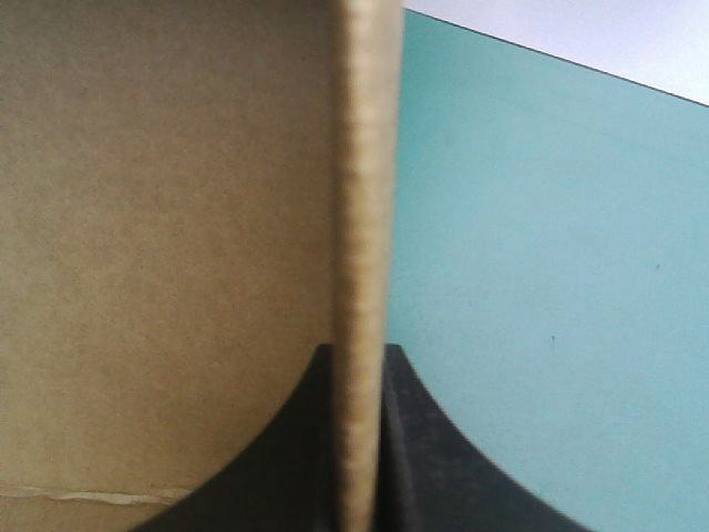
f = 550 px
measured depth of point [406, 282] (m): 0.383
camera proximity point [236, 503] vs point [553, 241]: point [236, 503]
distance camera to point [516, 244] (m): 0.388
